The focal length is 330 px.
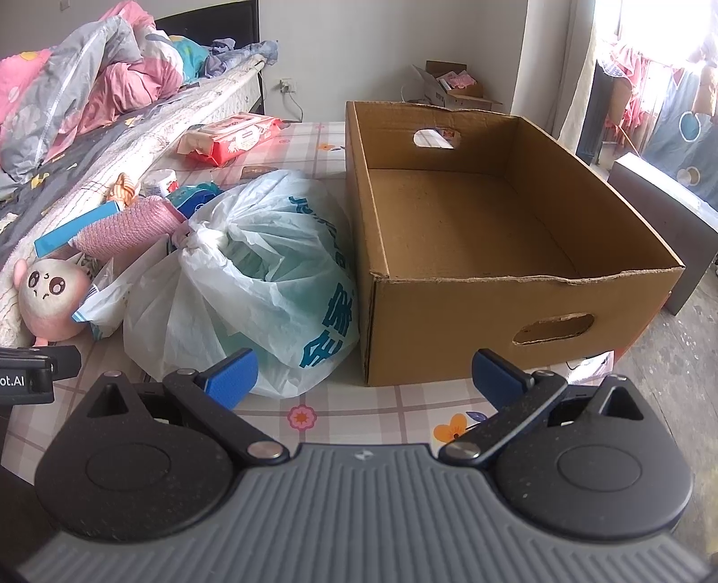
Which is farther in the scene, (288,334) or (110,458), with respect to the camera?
(288,334)

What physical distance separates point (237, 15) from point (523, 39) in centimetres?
155.8

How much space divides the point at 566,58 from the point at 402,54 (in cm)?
98.9

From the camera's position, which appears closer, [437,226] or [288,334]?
[288,334]

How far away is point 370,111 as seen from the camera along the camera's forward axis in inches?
18.17

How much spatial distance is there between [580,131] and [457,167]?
4.886ft

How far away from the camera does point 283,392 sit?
8.61 inches

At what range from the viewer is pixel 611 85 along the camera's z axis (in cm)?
132.8

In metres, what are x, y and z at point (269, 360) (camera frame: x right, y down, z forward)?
(-0.062, 0.056, 0.211)

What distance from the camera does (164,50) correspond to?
32.49 inches

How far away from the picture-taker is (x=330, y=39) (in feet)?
5.390

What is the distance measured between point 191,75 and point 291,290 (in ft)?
5.006

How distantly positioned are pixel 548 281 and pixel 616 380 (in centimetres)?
13.2

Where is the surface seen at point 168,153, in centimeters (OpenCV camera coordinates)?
(-40.8, -25.4, 58.6)

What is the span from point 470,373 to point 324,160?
439 millimetres

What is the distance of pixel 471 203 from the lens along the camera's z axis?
1.542 ft

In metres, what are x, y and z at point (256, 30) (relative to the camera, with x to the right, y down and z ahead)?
(-0.622, -1.424, 1.506)

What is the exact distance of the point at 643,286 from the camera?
0.210 meters

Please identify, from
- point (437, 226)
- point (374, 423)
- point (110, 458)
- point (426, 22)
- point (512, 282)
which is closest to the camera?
point (110, 458)

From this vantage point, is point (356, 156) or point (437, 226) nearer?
point (356, 156)

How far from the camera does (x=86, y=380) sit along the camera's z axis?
231 mm

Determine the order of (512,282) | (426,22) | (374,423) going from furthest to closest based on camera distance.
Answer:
(426,22), (374,423), (512,282)

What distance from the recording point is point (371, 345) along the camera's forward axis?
21.8 cm
